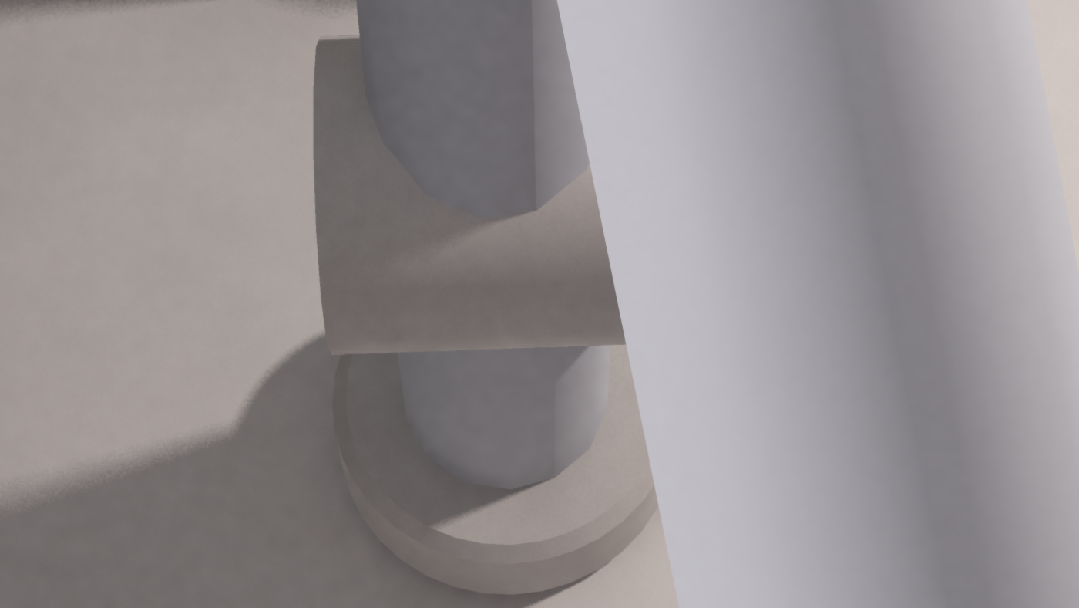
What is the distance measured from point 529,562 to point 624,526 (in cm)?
2.9

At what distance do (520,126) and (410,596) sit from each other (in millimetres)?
221

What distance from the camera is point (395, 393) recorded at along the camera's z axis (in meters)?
0.713

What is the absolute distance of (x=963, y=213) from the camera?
29.5cm

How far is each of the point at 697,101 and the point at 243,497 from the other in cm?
46.1

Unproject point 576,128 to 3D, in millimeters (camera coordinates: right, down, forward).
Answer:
(8, -37, 551)

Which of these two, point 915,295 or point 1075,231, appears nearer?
point 915,295

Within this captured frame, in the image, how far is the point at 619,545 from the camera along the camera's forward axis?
0.719m

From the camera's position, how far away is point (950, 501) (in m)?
0.295

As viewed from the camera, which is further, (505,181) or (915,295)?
(505,181)

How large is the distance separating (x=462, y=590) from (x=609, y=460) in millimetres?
59

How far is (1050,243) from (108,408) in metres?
0.482

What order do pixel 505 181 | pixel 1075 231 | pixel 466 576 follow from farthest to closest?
pixel 1075 231, pixel 466 576, pixel 505 181

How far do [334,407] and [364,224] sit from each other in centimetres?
15.9

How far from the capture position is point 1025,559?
297mm

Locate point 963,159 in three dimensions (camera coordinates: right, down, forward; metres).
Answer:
(0.048, -0.016, 0.295)

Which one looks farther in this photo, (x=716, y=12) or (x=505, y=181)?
(x=505, y=181)

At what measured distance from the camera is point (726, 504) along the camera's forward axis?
303 mm

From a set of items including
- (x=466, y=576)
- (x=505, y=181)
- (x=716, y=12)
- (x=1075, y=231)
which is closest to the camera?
(x=716, y=12)

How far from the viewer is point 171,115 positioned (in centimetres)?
78.7

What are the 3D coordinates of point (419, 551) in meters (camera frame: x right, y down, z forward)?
(-0.032, 0.067, 0.707)

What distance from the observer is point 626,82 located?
0.990 ft

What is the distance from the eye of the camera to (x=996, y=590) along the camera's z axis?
29.6 cm
